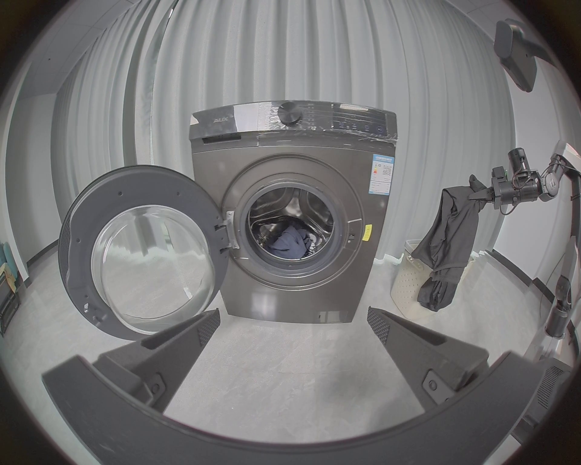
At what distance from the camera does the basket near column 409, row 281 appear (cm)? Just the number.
63.9
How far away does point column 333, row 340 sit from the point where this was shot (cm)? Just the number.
59.4
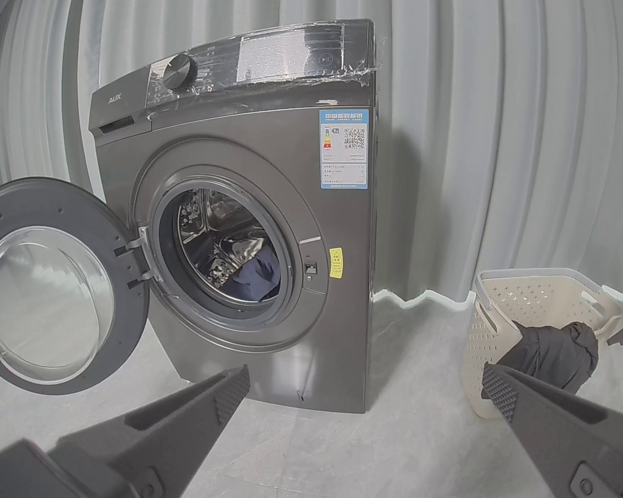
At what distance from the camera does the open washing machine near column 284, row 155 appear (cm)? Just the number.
35.3
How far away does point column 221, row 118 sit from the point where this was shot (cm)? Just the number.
35.1
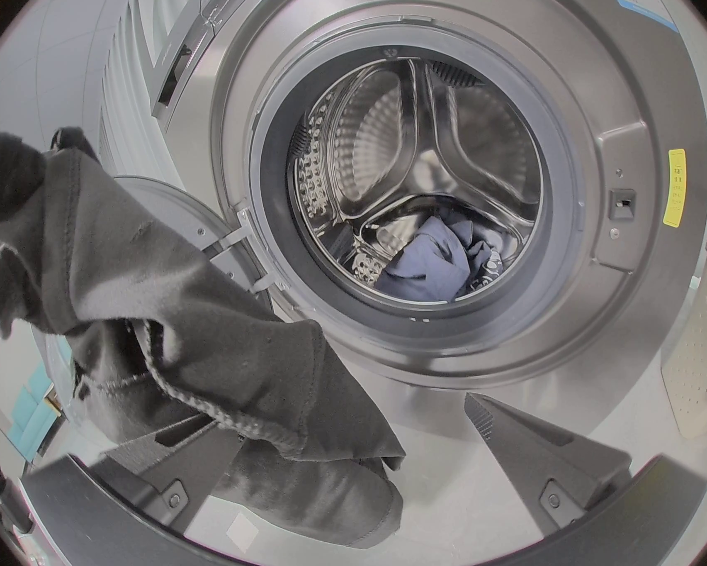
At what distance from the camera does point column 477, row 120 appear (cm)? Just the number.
29.5
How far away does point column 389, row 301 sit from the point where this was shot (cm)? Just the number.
33.2
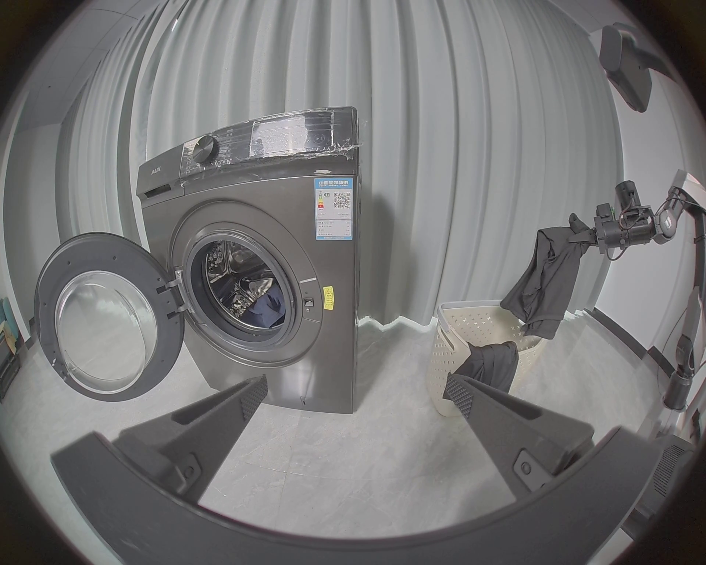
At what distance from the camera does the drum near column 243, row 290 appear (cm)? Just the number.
76.7
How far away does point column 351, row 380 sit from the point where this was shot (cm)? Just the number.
50.1
